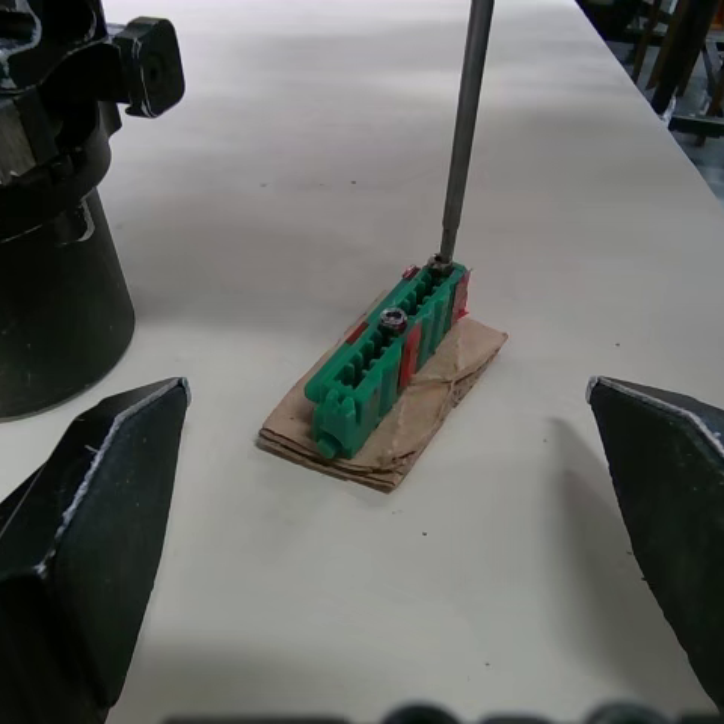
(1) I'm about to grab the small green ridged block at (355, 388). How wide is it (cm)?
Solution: ~1.3 cm
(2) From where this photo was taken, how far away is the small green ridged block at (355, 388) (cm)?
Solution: ~10.1 cm
